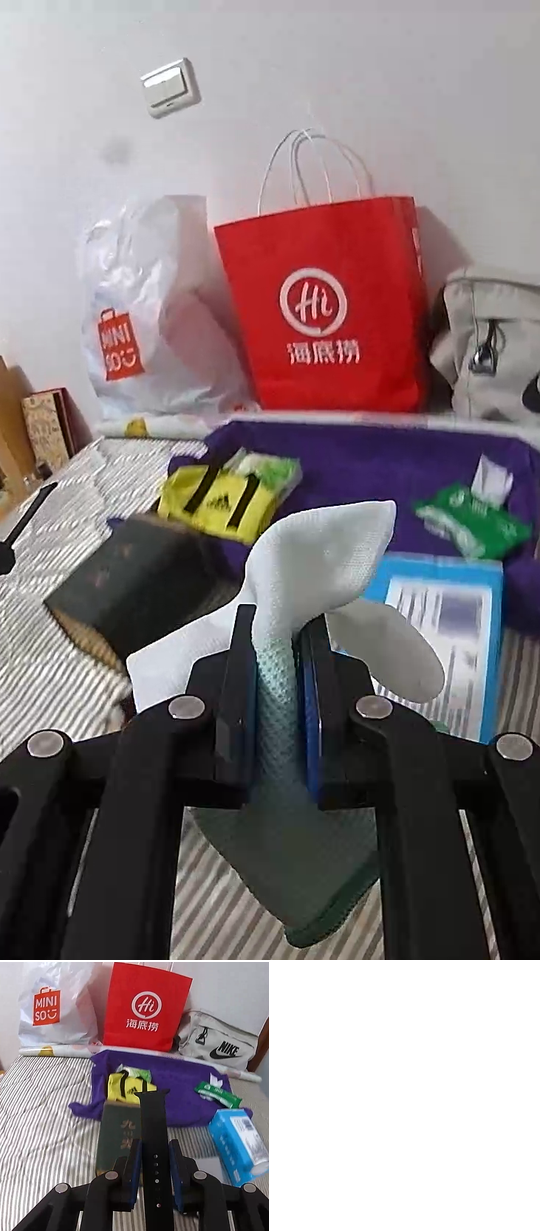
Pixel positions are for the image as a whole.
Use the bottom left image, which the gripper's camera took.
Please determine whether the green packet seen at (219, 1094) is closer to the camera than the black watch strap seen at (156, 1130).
No.

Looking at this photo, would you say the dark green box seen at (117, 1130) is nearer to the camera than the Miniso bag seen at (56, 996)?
Yes.

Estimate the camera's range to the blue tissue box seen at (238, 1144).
24.0 centimeters.

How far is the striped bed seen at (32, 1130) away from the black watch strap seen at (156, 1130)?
25.2 centimeters.

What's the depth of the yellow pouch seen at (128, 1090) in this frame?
32.8 centimeters.

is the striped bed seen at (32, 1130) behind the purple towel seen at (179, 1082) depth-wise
No.

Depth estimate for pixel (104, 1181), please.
7.5 centimeters.

